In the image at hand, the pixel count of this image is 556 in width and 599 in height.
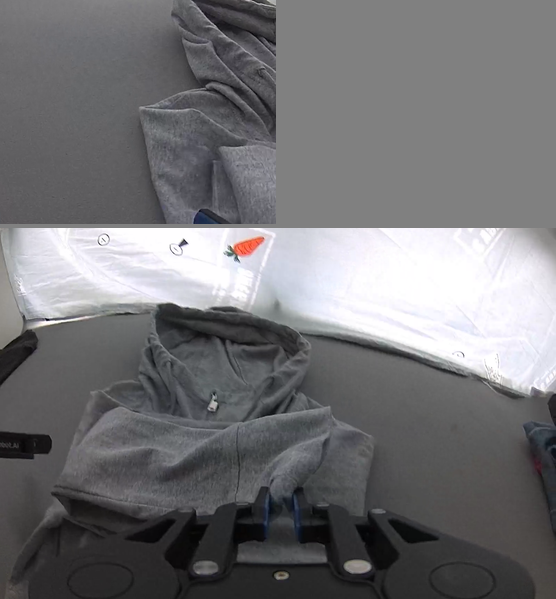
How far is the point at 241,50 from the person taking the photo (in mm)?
270

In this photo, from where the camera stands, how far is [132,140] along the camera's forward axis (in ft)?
0.790

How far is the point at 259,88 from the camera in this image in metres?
0.259

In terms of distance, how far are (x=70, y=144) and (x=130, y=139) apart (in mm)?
49

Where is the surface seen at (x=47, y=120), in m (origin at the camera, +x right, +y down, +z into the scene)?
(-0.077, 0.007, 0.247)

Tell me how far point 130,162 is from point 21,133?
0.094m

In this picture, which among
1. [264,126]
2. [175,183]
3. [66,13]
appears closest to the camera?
[175,183]

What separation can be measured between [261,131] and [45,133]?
185 millimetres

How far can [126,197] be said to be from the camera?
20.5 cm

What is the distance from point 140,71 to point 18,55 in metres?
0.135

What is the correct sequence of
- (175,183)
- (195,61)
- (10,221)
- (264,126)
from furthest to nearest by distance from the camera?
(195,61) → (264,126) → (175,183) → (10,221)

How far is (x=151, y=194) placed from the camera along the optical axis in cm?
20.8

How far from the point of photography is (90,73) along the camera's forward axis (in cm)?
29.4

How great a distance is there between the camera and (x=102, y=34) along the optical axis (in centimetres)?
34.5

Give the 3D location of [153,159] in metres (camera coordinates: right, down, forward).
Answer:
(0.012, 0.035, 0.222)

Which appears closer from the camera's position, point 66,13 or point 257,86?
point 257,86

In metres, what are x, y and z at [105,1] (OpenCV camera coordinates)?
(-0.042, -0.160, 0.407)

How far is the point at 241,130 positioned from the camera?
0.250 m

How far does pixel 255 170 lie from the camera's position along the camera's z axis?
0.626 feet

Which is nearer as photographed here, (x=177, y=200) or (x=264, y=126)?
(x=177, y=200)

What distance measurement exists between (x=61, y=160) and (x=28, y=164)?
0.087 feet

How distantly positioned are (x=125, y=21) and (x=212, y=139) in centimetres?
21.7

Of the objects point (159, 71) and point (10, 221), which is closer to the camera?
point (10, 221)
